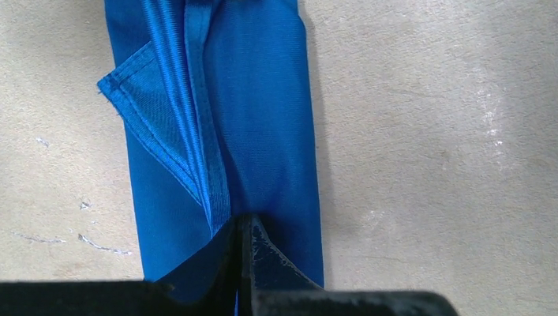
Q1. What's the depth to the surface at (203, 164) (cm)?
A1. 14.1 centimeters

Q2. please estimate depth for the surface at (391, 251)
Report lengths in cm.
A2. 15.0 centimeters

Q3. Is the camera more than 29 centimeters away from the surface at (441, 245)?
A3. no

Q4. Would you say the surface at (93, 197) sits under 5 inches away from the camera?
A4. no

